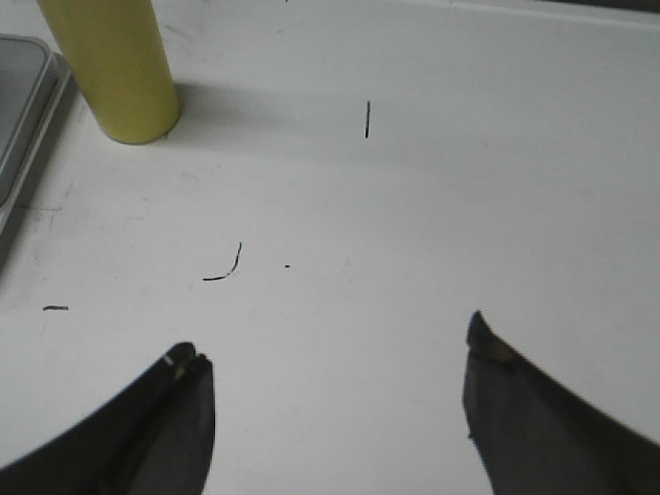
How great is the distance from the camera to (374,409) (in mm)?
312

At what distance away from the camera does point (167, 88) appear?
370 millimetres

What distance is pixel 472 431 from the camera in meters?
0.112

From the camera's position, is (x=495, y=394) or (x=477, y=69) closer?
(x=495, y=394)

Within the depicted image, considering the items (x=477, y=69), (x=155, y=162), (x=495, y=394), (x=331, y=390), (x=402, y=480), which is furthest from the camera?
(x=477, y=69)

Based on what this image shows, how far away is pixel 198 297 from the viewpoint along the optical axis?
1.108ft

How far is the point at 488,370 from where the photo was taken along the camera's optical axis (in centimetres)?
10.0

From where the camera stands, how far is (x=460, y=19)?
473mm

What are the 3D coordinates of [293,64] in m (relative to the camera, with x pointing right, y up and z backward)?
(-0.031, 0.156, -0.437)

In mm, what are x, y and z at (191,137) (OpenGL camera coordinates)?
(-107, 85, -394)

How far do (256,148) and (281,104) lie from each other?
0.159 feet

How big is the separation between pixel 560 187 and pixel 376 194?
0.141m

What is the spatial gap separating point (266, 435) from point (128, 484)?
23.9cm

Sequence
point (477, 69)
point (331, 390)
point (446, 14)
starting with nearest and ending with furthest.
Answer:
point (331, 390) < point (477, 69) < point (446, 14)

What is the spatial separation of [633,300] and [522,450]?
318 millimetres

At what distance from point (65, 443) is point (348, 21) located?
1.496 feet

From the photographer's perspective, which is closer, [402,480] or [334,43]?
[402,480]

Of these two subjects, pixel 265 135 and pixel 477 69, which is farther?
pixel 477 69

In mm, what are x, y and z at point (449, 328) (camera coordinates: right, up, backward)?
(78, -53, -338)

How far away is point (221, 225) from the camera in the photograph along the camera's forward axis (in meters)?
0.363

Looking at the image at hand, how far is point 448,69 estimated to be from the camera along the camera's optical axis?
44.4 cm

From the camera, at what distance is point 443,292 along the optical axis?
0.349 m
